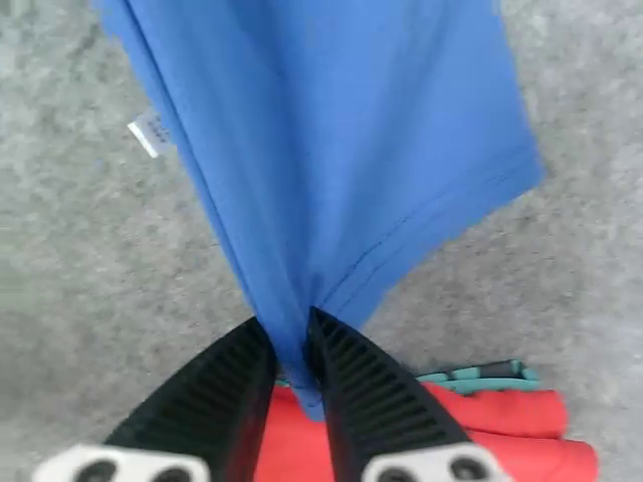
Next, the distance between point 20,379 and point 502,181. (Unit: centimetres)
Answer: 24.1 cm or so.
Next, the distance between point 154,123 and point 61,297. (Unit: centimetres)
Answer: 8.9 cm or so.
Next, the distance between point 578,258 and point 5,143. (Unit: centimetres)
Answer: 26.6 cm or so.
